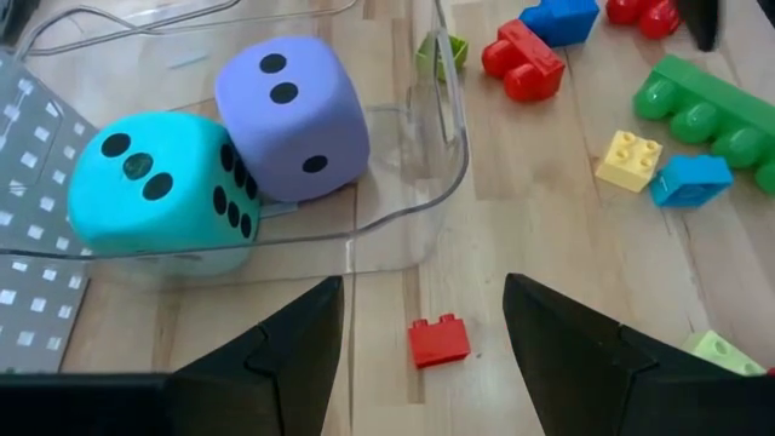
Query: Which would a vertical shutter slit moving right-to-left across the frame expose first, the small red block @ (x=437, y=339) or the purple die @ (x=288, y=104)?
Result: the small red block
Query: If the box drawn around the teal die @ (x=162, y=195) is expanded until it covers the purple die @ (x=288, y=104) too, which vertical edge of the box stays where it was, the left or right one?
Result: left
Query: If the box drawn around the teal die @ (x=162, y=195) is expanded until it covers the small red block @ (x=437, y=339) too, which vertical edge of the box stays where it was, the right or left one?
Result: left
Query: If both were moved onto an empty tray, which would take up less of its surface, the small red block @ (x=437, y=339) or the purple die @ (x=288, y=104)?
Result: the small red block
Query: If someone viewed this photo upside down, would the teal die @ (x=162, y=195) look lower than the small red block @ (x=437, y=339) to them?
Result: yes
